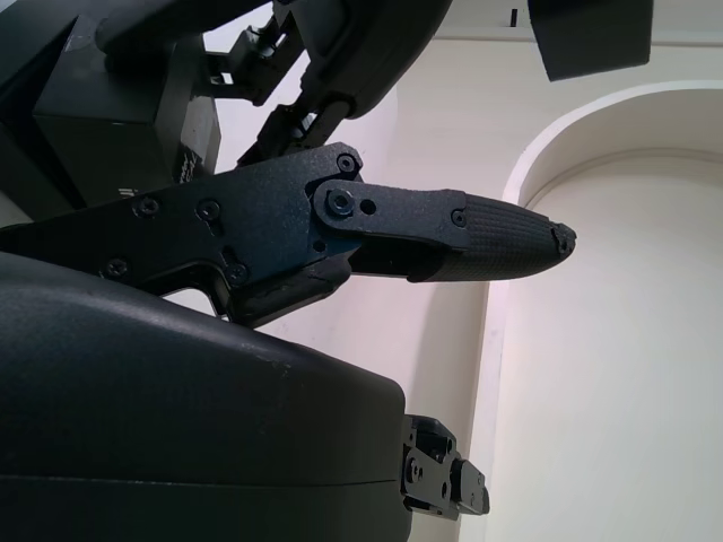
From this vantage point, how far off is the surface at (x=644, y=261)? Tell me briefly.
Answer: That's 95 cm.
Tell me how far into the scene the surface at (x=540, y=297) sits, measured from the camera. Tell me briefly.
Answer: 95 cm from the camera.
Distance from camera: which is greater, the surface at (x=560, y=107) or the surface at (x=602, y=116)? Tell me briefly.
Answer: The farther one is the surface at (x=560, y=107).
